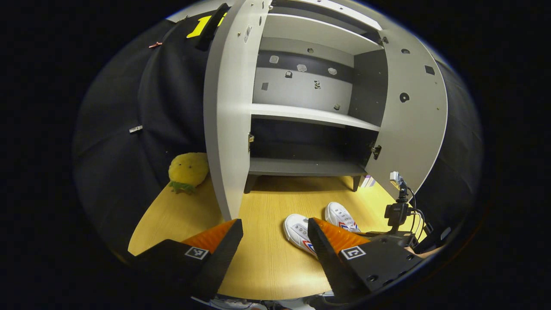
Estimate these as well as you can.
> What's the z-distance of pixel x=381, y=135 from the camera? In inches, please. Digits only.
15.2
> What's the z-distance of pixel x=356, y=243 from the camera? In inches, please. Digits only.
2.9
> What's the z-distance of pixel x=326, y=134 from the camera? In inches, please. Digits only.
26.5
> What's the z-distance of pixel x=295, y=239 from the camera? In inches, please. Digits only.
11.8
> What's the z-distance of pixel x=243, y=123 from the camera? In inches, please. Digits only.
10.7
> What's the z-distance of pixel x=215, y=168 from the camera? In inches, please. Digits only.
5.8
